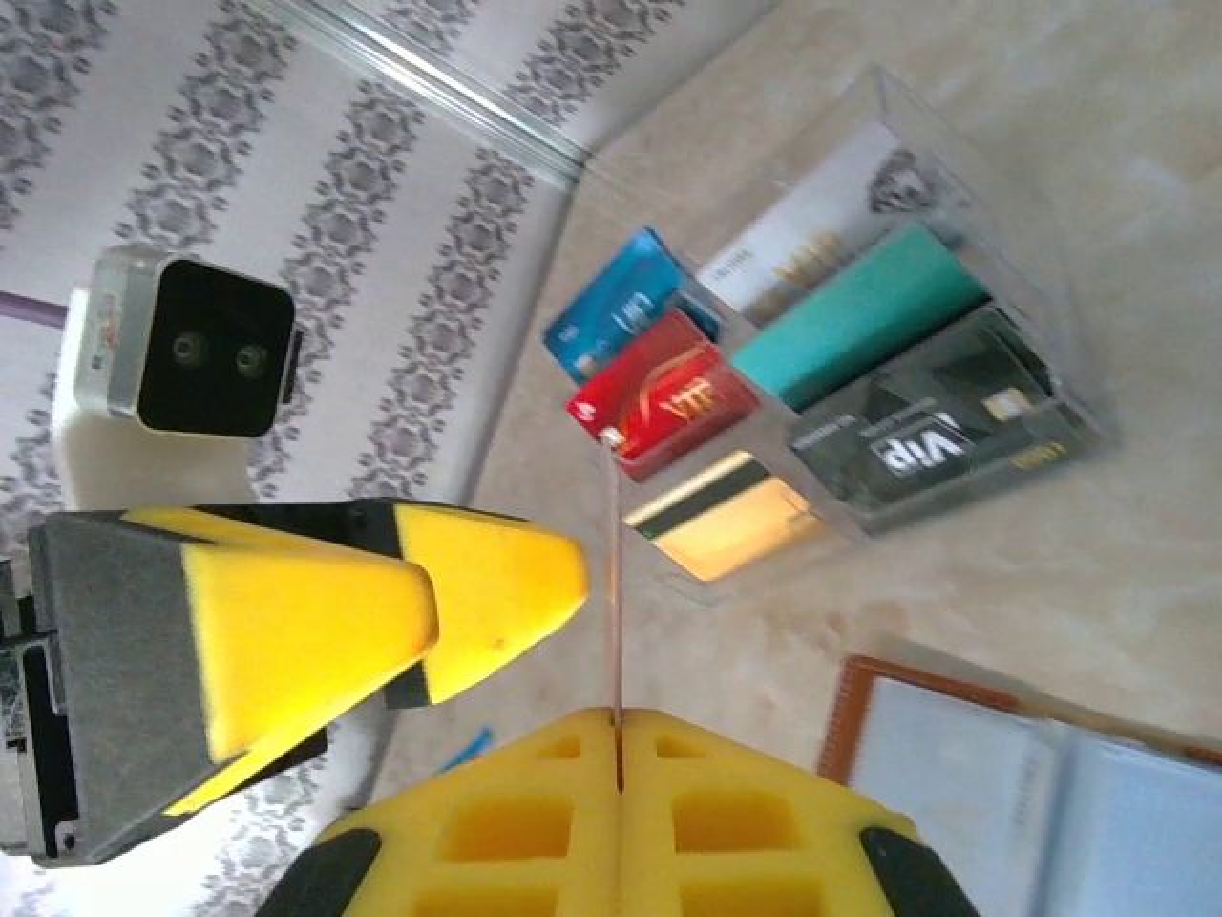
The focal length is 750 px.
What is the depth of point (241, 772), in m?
0.125
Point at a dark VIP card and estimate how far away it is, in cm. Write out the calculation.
Position in the image: (961, 415)
Edge pixels: (834, 494), (1048, 368)
Size in the image = √((1048 - 834)² + (494 - 368)²) = 248 px
True size ≈ 8.7 cm
Distance from the camera = focal length · true size / size in the image = 750 · 8.7 / 248 = 26.3 cm
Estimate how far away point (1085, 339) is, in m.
0.249
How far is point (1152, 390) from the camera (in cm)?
22.4
